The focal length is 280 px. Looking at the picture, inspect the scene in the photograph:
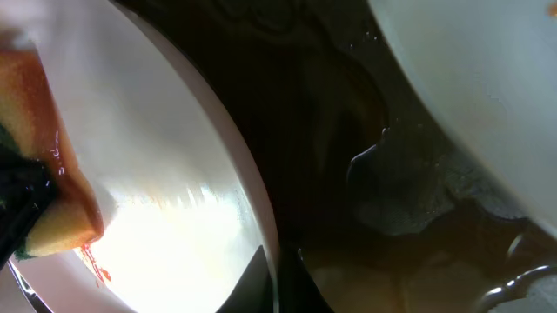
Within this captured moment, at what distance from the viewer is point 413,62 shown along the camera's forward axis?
64 mm

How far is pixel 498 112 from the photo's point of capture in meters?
0.06

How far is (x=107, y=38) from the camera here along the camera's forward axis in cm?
10.0

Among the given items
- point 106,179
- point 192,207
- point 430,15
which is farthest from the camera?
point 106,179

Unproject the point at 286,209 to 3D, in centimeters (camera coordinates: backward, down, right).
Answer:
(-9.5, 1.8, 0.4)

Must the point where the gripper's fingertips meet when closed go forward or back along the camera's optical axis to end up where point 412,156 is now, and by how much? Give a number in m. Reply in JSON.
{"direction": "back", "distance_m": 0.023}

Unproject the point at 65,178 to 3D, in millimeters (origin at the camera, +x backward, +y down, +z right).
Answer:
(-137, 11, -103)

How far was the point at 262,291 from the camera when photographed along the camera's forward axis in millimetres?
64

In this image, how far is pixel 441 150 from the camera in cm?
6.8

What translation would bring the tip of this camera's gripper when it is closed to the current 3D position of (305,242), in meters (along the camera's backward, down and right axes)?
(-0.001, -0.005, 0.010)

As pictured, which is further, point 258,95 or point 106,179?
point 106,179

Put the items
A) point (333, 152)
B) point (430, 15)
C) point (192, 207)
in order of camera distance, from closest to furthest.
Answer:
point (430, 15), point (333, 152), point (192, 207)

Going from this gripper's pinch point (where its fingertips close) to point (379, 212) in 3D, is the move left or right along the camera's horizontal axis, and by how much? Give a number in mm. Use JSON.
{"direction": "right", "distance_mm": 30}

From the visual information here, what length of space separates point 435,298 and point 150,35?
12.0 cm

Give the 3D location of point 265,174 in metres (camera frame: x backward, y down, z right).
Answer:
(-0.093, 0.006, -0.003)

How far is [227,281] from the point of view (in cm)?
11.5

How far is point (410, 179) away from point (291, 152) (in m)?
0.03

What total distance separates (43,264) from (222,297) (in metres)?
0.14

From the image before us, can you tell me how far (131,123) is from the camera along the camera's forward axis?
0.358 feet

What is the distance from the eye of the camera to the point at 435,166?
70 mm

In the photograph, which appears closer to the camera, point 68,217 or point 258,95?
point 258,95

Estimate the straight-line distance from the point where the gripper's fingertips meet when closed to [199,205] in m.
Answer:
0.04

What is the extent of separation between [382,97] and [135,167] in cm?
9.9

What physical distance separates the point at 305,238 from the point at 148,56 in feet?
0.27

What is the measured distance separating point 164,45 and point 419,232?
9.5cm

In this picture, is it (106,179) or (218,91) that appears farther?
(106,179)

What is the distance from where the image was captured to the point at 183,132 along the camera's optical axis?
9.9cm
